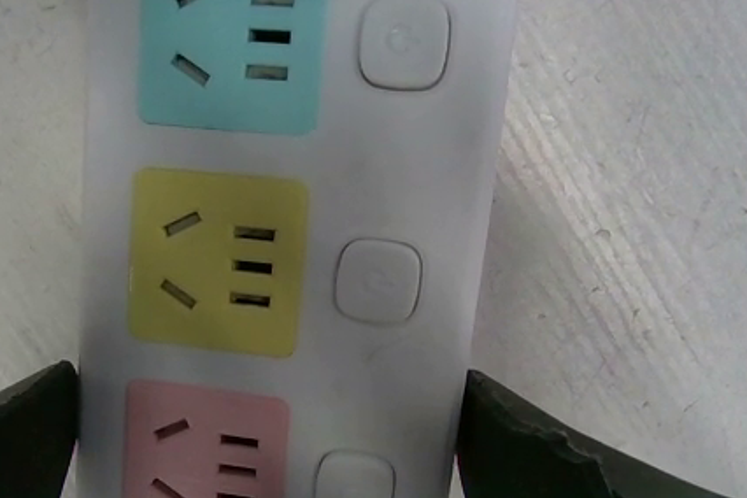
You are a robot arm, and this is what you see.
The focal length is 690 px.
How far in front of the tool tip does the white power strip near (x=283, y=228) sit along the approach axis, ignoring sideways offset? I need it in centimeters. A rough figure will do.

1

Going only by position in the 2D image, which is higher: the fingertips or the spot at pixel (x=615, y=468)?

the fingertips

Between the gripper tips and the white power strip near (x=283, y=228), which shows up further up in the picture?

the white power strip near (x=283, y=228)

